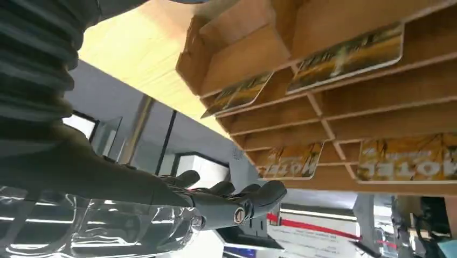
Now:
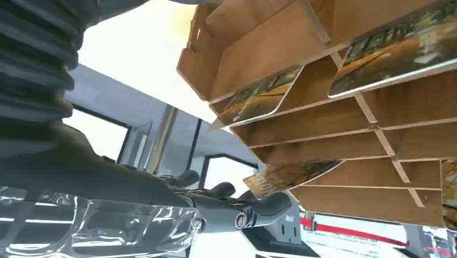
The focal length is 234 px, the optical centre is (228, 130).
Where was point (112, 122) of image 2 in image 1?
[79, 115]
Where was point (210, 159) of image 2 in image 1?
[181, 157]
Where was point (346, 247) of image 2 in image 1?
[308, 243]
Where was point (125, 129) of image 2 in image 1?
[93, 124]
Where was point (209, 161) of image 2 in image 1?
[180, 159]
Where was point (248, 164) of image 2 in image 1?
[218, 162]
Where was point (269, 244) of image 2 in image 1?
[237, 237]
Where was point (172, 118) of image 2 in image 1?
[146, 114]
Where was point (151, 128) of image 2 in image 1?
[120, 124]
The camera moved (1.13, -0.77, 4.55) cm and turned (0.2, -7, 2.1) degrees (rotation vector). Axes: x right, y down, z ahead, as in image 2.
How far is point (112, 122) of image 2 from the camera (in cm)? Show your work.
In image 1: (79, 115)
Lens distortion: small
Corrected for the turn = (79, 115) rotated by (-0.2, 7, -2.1) degrees = (116, 121)
Shift in x = 116 - 112 = 4 px, too small to triangulate
Estimated depth ≈ 293.7 cm
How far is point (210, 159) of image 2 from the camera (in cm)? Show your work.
In image 1: (181, 157)
Lens distortion: small
Corrected for the turn = (181, 157) rotated by (-0.2, 7, -2.1) degrees = (211, 159)
Shift in x = 211 - 210 = 1 px, too small to triangulate
Estimated depth ≈ 374.7 cm
